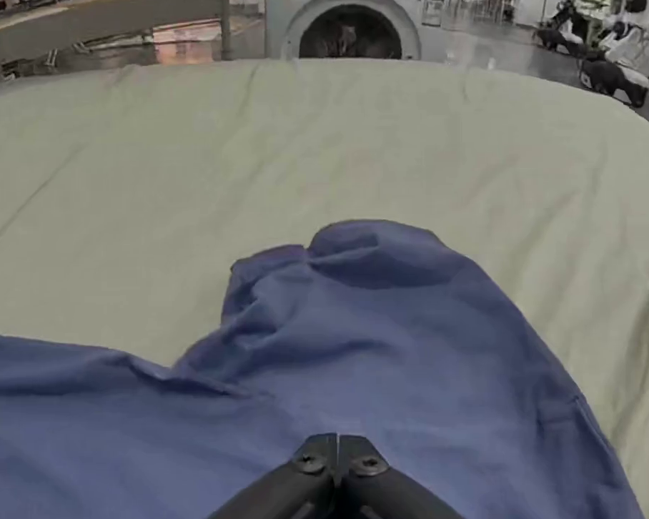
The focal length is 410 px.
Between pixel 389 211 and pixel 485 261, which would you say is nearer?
pixel 485 261

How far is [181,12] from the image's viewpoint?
0.967m

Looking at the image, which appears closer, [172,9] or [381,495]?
[381,495]

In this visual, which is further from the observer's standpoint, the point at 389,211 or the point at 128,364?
the point at 389,211

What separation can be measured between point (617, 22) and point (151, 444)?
15.844 ft

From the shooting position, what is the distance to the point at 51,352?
0.216 metres

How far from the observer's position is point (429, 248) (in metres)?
0.267

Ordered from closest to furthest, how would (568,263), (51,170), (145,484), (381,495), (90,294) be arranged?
(381,495) → (145,484) → (90,294) → (568,263) → (51,170)

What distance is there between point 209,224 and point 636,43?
453.9cm

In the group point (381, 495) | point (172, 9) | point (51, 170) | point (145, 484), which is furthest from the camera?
point (172, 9)

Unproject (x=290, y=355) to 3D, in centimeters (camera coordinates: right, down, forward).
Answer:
(-1.9, 5.3, 22.1)

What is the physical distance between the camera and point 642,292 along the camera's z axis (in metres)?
0.273

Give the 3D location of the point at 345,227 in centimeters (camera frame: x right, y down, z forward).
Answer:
(1.5, -2.2, 28.4)

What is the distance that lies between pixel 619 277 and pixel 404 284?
20.2 cm

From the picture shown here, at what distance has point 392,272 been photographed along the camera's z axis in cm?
26.0

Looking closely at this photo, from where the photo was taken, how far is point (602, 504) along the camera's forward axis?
5.69 inches

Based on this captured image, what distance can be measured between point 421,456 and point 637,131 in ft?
2.535

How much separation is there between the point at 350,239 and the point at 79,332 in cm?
19.5

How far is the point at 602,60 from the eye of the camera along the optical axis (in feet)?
10.014

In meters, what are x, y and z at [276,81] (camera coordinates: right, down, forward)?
(-0.080, -0.294, 0.629)

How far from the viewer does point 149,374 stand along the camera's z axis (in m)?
0.205

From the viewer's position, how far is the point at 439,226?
330mm

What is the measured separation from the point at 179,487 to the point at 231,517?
0.126 meters
